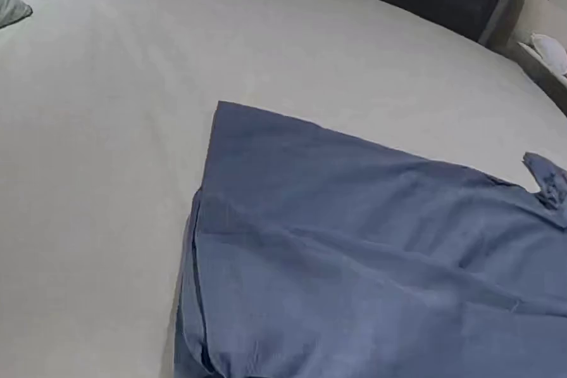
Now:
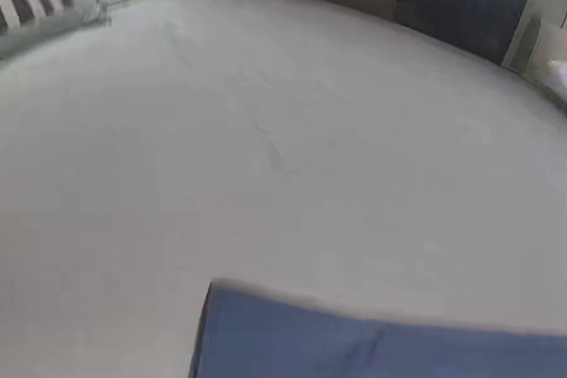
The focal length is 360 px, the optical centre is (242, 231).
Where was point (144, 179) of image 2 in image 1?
[17, 327]
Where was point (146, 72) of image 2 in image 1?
[46, 105]
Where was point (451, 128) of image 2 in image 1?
[442, 157]
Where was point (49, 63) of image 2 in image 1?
out of view
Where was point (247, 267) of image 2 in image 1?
out of view
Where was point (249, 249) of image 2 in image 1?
out of view
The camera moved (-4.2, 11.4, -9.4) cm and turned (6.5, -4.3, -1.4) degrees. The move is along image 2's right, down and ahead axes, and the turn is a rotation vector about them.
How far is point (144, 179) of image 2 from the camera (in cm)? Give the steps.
Match in image 1: (17, 327)
Lens distortion: too large to triangulate
Depth by eye ≈ 27.4 cm
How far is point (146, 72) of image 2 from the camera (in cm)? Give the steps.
Match in image 1: (46, 105)
Lens distortion: too large to triangulate
Depth by eye ≈ 42.6 cm
